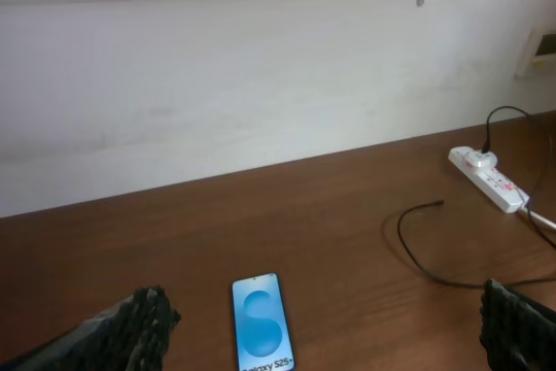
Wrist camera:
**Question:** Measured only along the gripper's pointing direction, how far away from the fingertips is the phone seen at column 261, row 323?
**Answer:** Roughly 28 cm

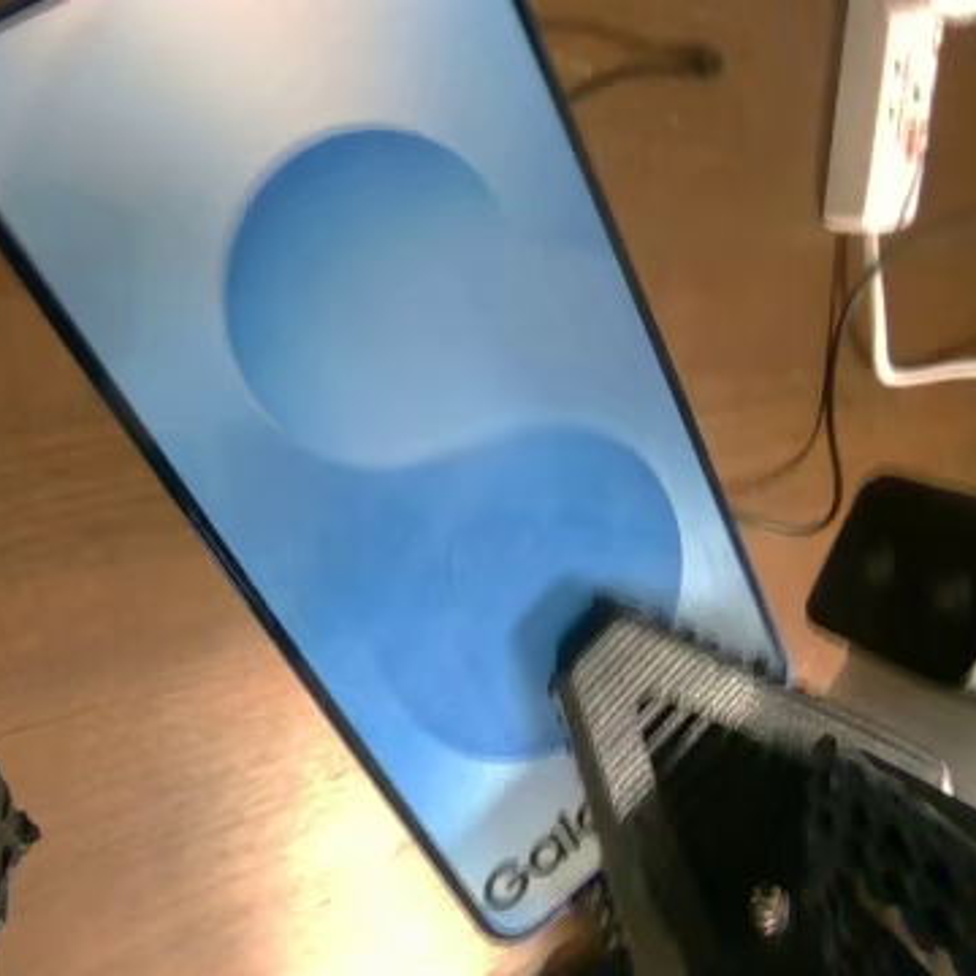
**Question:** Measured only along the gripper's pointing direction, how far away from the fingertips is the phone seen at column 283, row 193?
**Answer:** Roughly 4 cm

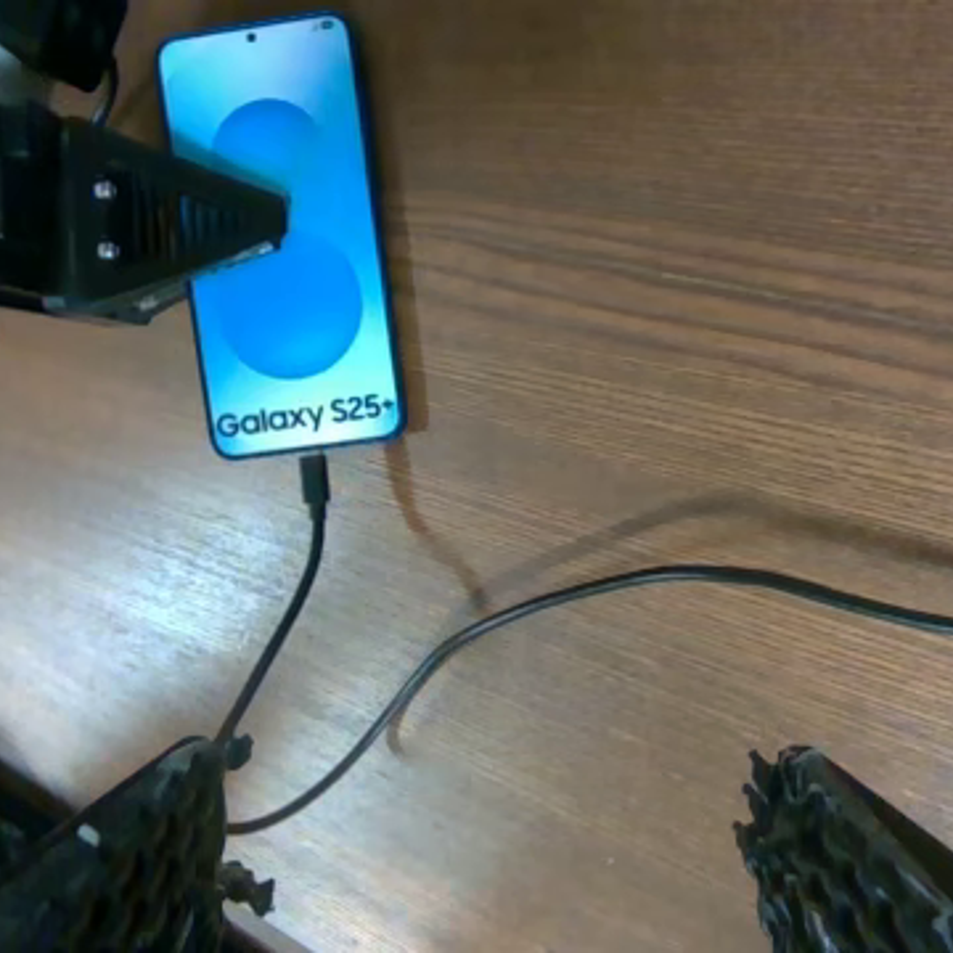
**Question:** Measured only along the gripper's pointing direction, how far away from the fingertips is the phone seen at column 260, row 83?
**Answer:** Roughly 28 cm

